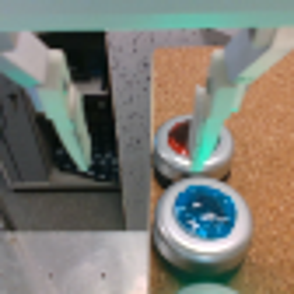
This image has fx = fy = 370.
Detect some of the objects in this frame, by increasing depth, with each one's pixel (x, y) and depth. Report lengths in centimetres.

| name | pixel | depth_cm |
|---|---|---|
| round silver tin | [201, 257] | 23.2 |
| round silver tin | [169, 162] | 28.9 |

